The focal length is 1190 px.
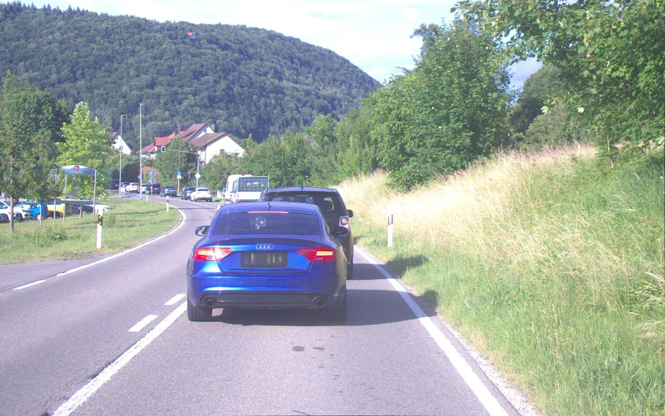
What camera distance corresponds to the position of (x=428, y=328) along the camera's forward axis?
43.6 ft

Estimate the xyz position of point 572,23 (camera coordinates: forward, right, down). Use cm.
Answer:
(2179, 445, -329)

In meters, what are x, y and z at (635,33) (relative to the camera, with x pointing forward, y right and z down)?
(21.37, 5.50, -3.05)

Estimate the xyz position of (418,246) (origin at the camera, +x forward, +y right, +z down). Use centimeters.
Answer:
(2760, 204, 98)

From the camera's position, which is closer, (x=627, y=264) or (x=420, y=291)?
(x=627, y=264)

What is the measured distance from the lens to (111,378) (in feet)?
31.6

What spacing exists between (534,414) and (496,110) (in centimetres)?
4470

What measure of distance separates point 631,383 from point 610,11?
439 inches

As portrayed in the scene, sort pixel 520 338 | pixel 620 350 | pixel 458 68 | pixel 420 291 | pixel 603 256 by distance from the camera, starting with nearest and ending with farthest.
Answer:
pixel 620 350 → pixel 520 338 → pixel 603 256 → pixel 420 291 → pixel 458 68

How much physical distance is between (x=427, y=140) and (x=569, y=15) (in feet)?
119

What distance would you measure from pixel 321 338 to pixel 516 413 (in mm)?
4427

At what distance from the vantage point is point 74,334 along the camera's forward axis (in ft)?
40.9

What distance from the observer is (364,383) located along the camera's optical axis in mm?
9416

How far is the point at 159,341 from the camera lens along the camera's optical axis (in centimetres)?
1192

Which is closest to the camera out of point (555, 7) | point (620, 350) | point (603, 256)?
point (620, 350)

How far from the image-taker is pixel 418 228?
33273 mm

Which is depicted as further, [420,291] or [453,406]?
[420,291]

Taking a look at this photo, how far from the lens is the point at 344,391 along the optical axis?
9.07 meters

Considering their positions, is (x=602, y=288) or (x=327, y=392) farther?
(x=602, y=288)

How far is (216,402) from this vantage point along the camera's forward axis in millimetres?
8540

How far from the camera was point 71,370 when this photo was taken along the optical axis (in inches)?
393

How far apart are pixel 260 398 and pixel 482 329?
4.17m

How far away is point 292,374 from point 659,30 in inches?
465
